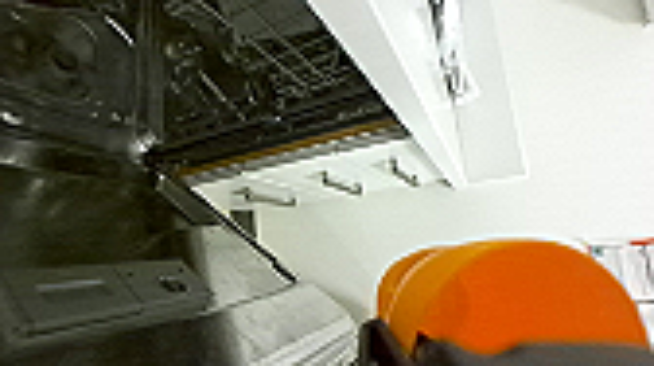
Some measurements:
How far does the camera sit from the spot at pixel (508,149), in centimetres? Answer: about 97.9 centimetres
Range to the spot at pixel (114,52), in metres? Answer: about 0.810 metres
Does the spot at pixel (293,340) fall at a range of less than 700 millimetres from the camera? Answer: yep
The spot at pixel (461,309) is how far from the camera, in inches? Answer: about 5.2 inches
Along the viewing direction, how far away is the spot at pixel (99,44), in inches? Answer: about 31.0 inches
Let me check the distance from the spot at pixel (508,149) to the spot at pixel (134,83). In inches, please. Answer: about 38.6 inches
